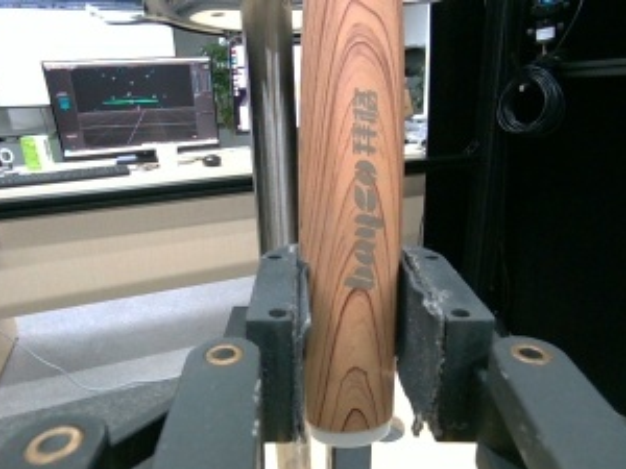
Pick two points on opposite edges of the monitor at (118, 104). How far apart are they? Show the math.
Real size ~ 69.2 cm
Endpoints: (53, 110), (213, 97)
Apparent size = sqrt((213 - 53)**2 + (110 - 97)**2) = 161 px
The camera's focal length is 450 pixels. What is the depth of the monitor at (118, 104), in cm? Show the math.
Depth = focal length * real size / apparent size = 450 * 69.2 / 161 = 193.4 cm
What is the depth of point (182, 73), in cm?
208.0
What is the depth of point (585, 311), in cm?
118.5
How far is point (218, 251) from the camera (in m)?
1.95
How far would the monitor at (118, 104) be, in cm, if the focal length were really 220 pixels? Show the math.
Depth = focal length * real size / apparent size = 220 * 69.2 / 161 = 94.6 cm
